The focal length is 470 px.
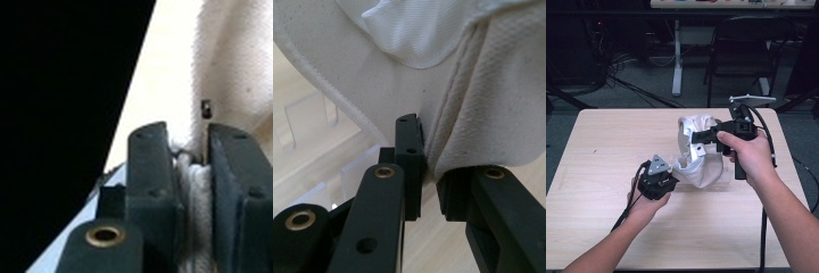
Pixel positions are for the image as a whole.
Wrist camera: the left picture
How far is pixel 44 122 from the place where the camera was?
1129mm

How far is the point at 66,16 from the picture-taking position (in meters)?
1.080

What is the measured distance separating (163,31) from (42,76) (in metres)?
0.560

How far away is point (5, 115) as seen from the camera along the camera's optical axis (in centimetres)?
108.9

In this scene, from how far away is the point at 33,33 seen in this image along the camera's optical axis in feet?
3.488

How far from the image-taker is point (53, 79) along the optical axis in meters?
1.108

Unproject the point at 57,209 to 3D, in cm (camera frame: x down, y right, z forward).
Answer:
(18.5, -20.0, 120.6)

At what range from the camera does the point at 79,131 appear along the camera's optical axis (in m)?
1.168

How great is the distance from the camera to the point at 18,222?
3.866 ft

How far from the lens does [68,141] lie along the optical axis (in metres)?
1.165

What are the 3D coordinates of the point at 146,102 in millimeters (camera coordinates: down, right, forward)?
(-42, 13, 594)

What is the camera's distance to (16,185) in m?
1.148

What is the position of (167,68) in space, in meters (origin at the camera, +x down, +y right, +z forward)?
(-0.083, 0.039, 0.573)
